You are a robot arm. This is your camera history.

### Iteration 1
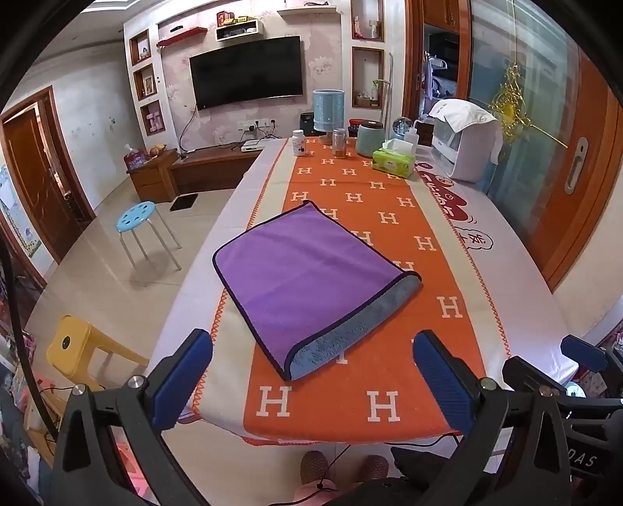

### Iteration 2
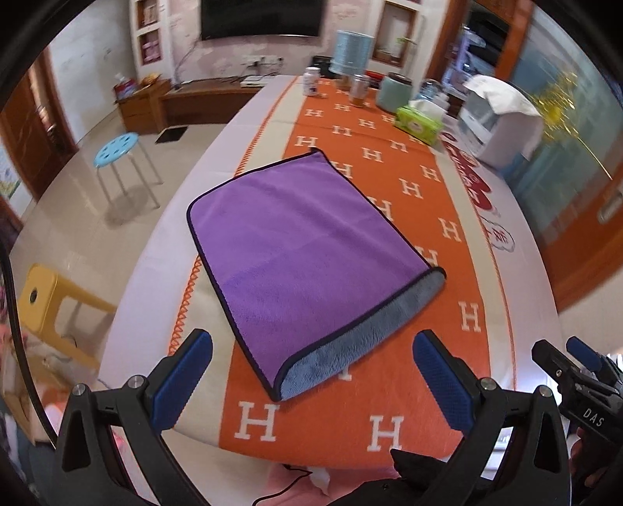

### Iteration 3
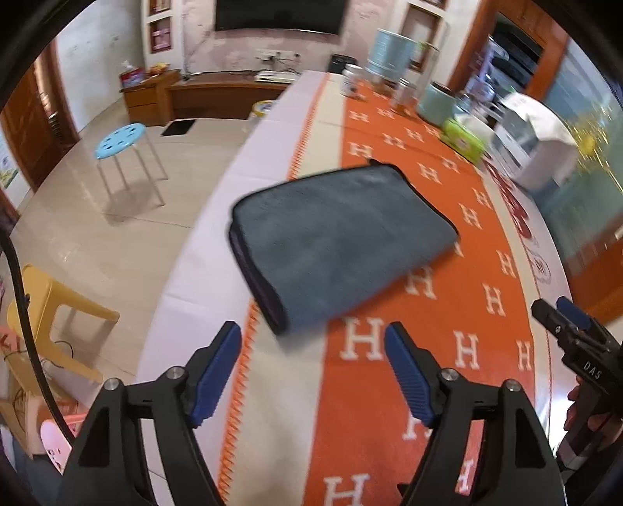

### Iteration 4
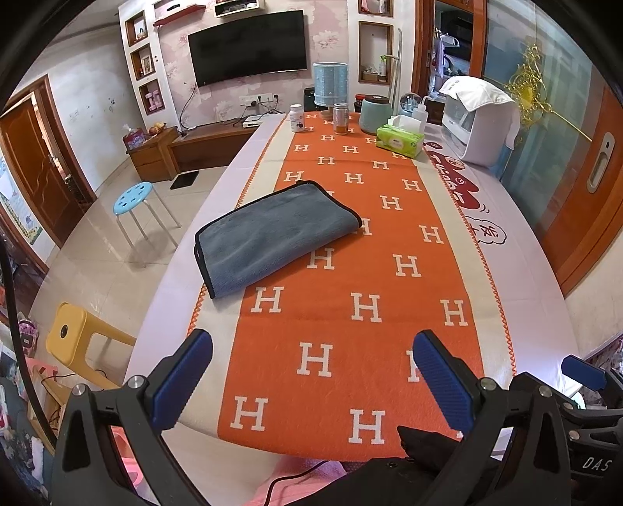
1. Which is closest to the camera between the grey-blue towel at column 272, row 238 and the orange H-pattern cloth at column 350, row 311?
orange H-pattern cloth
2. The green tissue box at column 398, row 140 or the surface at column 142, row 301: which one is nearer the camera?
green tissue box at column 398, row 140
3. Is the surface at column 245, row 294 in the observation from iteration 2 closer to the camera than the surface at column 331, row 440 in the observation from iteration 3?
no
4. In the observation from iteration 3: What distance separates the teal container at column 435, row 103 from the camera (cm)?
52.1
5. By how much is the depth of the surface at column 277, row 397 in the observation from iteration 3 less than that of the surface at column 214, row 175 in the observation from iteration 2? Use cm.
20.2
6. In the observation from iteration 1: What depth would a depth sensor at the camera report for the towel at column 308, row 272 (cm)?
44.1
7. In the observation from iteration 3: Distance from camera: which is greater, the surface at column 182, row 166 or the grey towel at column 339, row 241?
surface at column 182, row 166
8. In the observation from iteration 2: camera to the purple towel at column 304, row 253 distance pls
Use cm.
32.5
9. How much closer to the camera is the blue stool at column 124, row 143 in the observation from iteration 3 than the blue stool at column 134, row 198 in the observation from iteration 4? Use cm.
33.1
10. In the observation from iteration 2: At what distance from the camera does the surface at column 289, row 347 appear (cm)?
26.0
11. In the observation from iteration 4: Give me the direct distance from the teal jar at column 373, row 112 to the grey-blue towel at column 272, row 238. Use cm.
59.7
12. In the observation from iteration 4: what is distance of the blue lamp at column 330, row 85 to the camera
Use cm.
71.2
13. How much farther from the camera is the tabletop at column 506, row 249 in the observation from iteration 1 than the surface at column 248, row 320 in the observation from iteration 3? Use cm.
24.6
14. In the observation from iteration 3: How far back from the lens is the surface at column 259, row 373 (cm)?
20.5
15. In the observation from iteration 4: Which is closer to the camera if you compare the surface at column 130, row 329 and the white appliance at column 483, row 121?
white appliance at column 483, row 121
